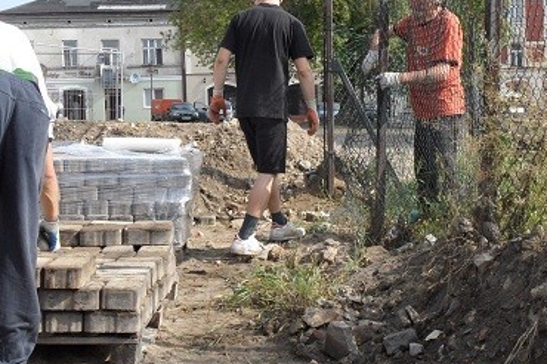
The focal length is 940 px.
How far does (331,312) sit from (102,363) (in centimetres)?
125

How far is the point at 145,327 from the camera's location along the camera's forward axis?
5.00m

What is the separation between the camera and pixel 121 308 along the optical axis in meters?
4.24

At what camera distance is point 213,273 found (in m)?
6.86

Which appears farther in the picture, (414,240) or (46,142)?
(414,240)

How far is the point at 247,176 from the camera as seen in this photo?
12.4 meters

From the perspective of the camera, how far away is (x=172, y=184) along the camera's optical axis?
7.29 m

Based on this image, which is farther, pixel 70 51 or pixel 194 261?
pixel 70 51

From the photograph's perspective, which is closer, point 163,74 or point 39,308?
point 39,308

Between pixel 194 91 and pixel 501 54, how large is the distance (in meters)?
61.3

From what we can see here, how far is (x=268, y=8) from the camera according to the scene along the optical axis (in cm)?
697

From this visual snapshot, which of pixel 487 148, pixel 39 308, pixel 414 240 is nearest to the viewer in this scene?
pixel 39 308

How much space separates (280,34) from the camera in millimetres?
6909

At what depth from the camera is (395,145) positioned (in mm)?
7211

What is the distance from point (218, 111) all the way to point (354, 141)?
2162 millimetres

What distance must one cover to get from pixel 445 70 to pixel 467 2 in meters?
0.47

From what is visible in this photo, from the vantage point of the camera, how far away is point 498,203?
5.03 meters

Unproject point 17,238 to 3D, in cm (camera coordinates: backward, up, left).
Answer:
(-396, -23, 105)

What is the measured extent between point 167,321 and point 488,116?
2.18 metres

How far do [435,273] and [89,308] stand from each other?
1893mm

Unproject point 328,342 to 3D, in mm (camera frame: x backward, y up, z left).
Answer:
(-4651, -790, -274)

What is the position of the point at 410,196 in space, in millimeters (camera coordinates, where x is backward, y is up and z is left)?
(-6899, -105, -1011)

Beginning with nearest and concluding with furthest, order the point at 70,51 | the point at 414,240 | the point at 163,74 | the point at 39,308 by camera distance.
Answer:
the point at 39,308 → the point at 414,240 → the point at 70,51 → the point at 163,74
